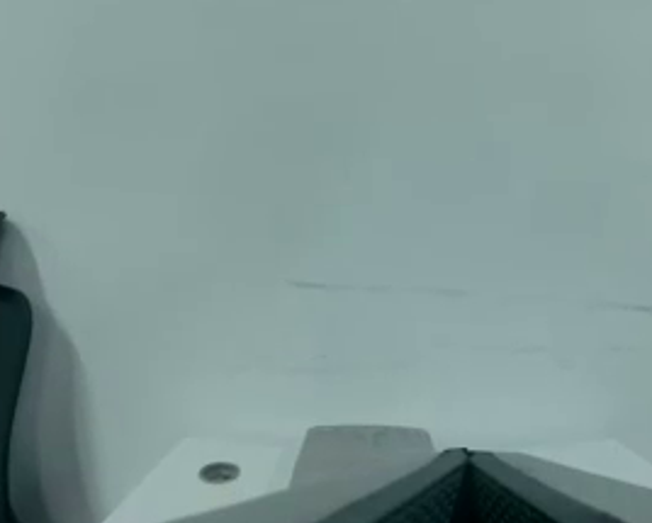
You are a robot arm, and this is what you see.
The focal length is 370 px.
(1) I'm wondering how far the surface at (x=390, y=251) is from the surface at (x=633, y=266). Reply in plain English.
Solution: Close to 55.1 centimeters.
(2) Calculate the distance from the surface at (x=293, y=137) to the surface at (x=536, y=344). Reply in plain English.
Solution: Just about 62.7 centimeters.
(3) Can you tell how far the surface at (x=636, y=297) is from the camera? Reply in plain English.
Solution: It's 61.0 centimeters away.
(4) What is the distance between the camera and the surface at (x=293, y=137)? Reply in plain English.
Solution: Estimated at 70.0 centimeters.
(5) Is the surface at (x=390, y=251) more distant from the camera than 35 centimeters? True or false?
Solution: true
